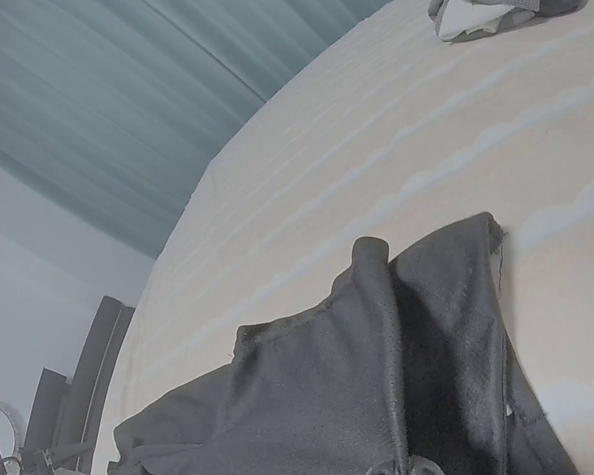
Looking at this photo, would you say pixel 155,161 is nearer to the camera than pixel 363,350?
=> No.
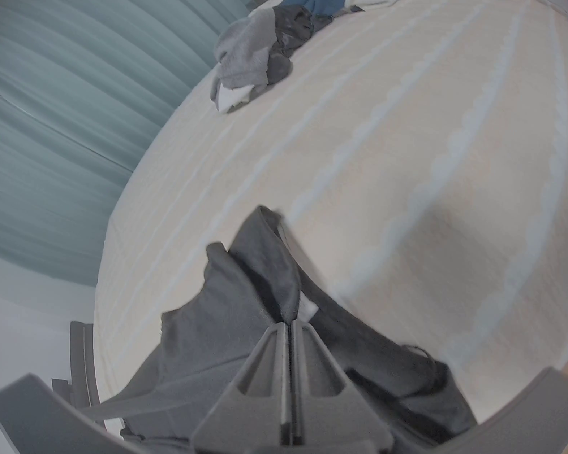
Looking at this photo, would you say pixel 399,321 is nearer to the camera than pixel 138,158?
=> Yes.
